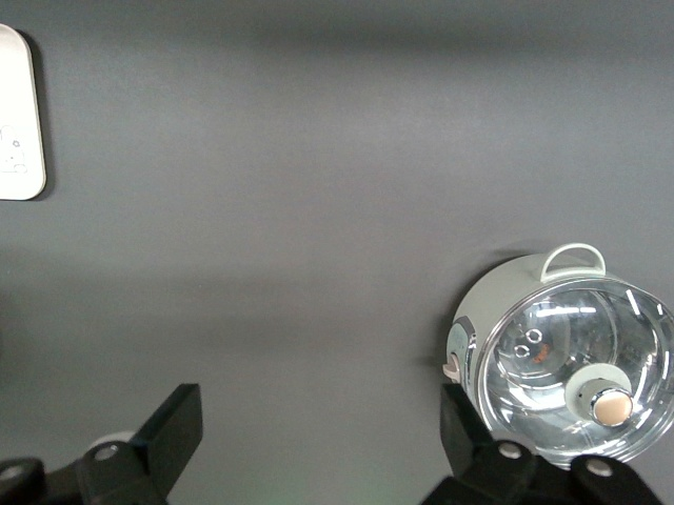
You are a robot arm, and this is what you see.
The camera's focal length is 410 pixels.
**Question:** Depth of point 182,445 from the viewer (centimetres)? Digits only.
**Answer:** 13.6

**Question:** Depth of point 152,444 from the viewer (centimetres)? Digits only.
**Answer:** 11.6

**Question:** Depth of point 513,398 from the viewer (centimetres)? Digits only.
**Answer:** 52.4

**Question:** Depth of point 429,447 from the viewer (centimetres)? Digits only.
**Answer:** 62.3

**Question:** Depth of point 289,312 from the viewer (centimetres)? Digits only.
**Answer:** 58.4

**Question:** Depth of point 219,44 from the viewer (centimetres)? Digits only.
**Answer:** 51.4

